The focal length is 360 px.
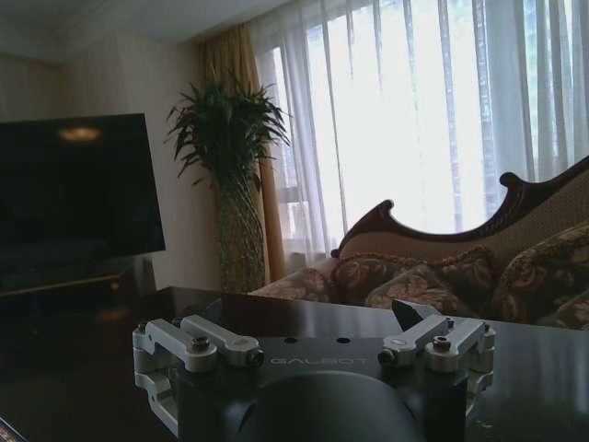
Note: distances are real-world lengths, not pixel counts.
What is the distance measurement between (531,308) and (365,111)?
161.1 cm

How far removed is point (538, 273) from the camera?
4.056 ft

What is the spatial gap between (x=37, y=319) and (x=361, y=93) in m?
2.474

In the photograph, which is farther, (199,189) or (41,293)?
(199,189)

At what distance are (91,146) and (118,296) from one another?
94.7 cm

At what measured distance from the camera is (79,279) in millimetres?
2231

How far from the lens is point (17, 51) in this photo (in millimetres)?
2570

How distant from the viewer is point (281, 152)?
286.2 centimetres

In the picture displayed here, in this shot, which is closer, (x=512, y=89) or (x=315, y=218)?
(x=512, y=89)

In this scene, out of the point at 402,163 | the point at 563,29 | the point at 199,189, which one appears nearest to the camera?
the point at 563,29

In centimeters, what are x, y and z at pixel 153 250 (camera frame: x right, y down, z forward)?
(-92.4, 18.5, 241.4)

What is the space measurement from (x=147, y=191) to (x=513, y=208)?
207.9 cm

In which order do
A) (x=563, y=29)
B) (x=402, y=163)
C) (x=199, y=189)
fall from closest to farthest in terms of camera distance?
1. (x=563, y=29)
2. (x=402, y=163)
3. (x=199, y=189)

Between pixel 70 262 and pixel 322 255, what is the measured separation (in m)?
1.705

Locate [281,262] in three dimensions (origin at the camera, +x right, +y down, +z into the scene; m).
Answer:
(-0.079, 0.320, 2.928)

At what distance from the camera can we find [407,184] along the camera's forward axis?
2.322 m

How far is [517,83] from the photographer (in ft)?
6.305

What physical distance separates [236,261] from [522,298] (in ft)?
5.342

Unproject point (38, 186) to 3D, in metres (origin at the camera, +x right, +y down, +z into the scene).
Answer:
(-1.508, -0.221, 2.131)

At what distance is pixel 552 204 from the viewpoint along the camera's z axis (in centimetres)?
141.5

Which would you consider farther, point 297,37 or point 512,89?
point 297,37

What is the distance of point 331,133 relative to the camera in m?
2.573

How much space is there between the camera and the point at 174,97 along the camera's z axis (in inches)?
110.47
